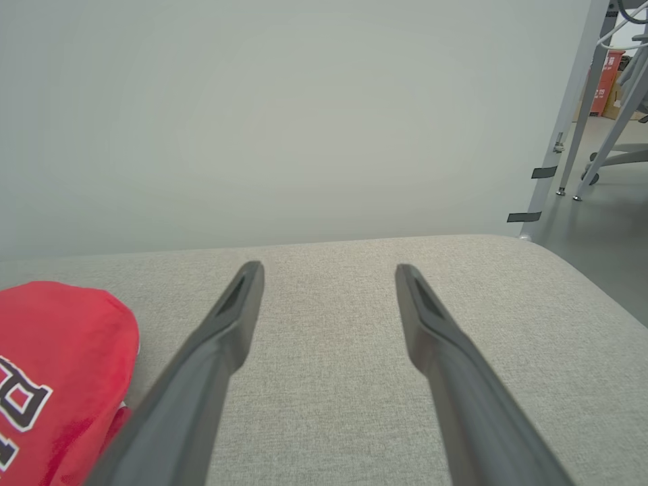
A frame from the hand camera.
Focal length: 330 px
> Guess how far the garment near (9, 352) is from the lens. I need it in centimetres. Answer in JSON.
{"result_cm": 21.0}
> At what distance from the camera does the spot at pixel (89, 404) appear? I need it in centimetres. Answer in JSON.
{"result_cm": 20.0}
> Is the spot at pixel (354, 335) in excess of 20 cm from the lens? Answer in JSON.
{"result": true}
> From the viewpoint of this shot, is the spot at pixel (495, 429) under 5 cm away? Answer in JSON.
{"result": false}
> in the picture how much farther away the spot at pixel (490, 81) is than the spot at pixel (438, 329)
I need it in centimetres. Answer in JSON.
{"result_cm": 45.8}
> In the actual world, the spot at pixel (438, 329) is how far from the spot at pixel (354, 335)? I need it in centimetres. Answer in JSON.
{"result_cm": 22.8}
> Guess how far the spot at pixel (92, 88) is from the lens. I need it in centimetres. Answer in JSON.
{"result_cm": 52.5}
